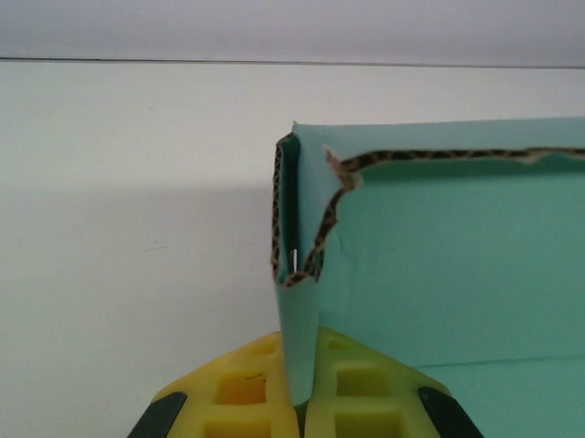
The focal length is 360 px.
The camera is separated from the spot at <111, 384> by 21 cm.
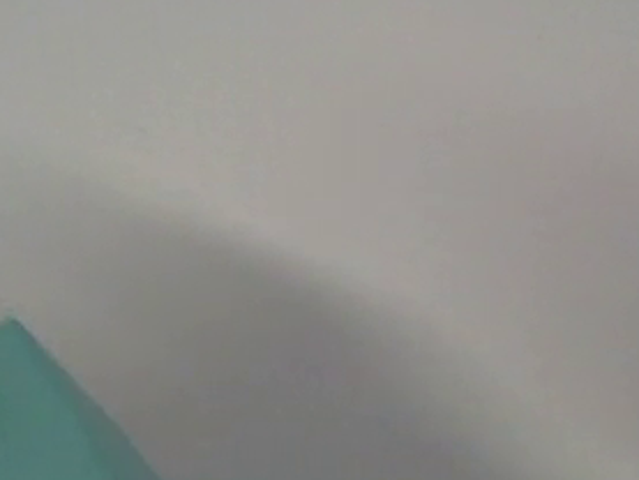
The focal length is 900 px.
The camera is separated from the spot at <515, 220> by 31 cm.
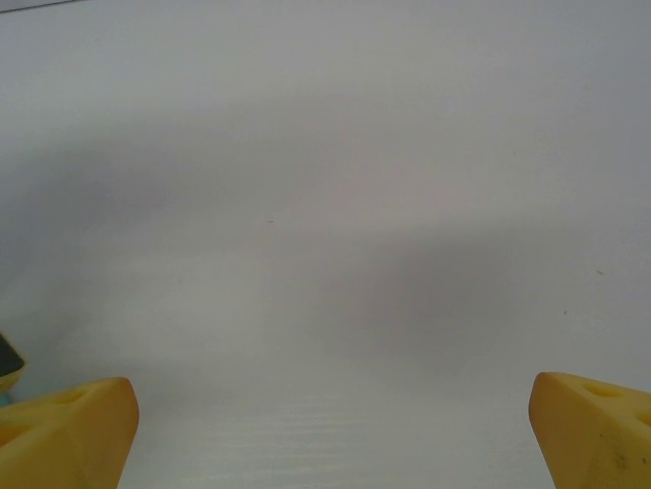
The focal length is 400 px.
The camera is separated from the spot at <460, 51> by 35 cm.
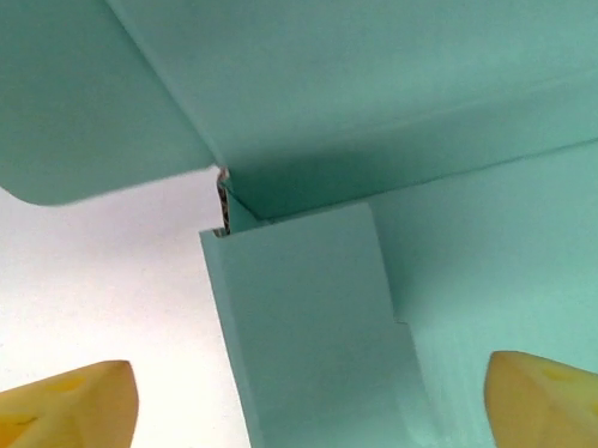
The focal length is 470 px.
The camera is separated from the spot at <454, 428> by 15 cm.
